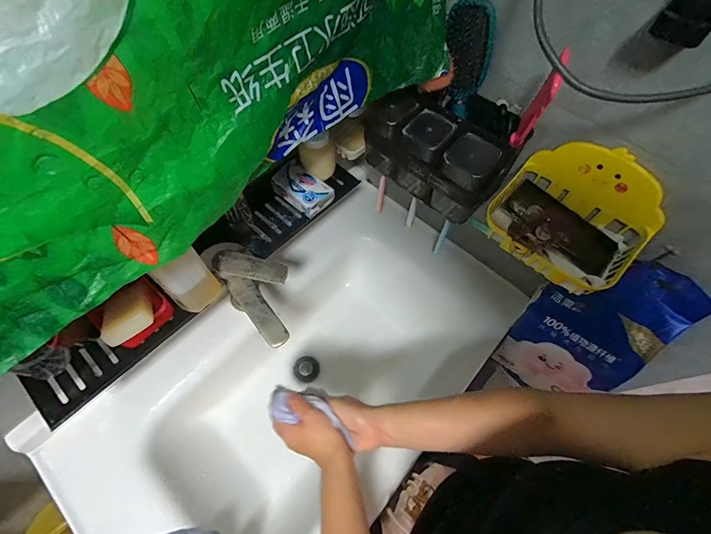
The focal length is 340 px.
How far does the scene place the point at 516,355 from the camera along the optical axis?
677 millimetres

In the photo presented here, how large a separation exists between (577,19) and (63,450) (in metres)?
0.932

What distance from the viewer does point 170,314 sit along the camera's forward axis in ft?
1.676

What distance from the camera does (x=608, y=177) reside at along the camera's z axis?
447 mm

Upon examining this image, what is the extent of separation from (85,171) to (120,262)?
94mm

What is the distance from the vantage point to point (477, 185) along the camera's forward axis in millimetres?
456

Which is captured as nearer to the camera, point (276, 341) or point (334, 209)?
point (276, 341)

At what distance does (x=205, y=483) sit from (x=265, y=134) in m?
0.595

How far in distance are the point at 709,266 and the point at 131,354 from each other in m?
0.789

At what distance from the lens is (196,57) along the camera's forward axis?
24.4 centimetres

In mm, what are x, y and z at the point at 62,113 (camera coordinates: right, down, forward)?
(-175, -92, 201)

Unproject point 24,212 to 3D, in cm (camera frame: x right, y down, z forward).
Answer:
(-22.5, -3.7, 22.9)

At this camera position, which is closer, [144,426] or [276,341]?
[276,341]

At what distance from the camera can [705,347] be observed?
1.673 feet

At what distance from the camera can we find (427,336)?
2.511ft

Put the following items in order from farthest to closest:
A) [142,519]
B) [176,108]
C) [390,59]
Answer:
[142,519] > [390,59] > [176,108]

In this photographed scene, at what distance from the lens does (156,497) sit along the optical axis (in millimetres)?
530

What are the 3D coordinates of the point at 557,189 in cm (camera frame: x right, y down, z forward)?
(30.3, -11.6, 50.6)

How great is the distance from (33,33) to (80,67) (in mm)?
22

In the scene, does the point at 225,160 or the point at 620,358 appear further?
the point at 620,358

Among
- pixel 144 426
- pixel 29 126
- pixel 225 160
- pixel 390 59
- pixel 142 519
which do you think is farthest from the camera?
pixel 144 426

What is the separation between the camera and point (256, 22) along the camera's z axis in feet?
0.865

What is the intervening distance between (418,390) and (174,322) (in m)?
0.515
